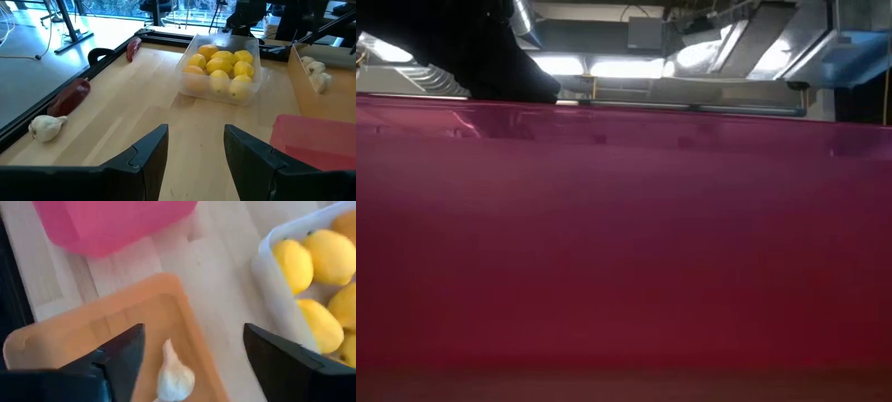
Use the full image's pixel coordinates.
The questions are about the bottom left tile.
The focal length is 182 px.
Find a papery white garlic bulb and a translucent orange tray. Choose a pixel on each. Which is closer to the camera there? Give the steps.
Papery white garlic bulb: pixel (173, 375), depth ~ 19.2 cm
Translucent orange tray: pixel (83, 329), depth ~ 24.2 cm
Comparison: 19.2 < 24.2
Closer to the camera: papery white garlic bulb
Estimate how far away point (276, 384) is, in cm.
7.8
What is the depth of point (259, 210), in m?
0.250
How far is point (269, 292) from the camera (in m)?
0.217
